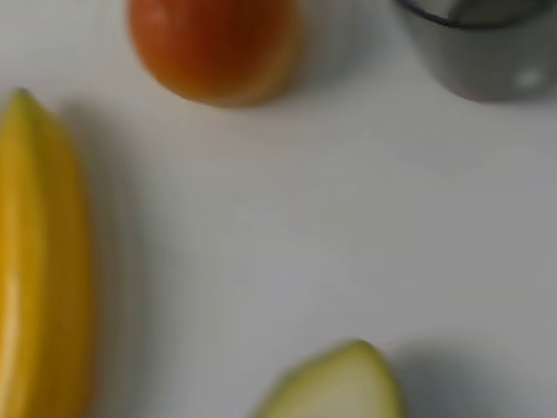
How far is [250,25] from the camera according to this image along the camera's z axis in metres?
0.322

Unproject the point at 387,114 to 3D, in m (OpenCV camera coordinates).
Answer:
(0.043, -0.037, 0.346)

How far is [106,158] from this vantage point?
1.226 feet

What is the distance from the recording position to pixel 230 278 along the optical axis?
1.150ft

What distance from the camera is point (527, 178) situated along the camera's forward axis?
12.89 inches

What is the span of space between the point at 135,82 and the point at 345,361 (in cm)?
15.3

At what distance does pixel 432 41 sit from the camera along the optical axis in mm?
272

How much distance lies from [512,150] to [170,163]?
137mm

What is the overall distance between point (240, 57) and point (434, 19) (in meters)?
0.098

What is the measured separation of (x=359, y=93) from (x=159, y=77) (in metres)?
0.078

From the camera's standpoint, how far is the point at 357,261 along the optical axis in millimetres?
338

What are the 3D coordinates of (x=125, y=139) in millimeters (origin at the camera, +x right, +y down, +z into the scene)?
(-64, -29, 373)

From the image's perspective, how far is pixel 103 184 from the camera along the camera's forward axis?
37.2cm

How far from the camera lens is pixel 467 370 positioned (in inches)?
12.61

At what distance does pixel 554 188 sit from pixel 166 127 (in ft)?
0.518

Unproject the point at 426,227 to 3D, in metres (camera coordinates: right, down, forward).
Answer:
(0.057, 0.007, 0.334)

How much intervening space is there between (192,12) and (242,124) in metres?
0.059

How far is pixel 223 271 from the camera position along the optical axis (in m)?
0.352
